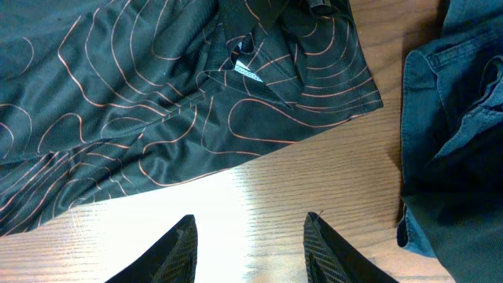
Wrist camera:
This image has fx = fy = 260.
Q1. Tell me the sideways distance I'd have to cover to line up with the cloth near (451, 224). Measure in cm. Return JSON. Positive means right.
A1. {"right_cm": 15.7}

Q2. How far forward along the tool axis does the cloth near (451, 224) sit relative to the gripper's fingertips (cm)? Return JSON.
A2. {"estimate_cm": 8.1}

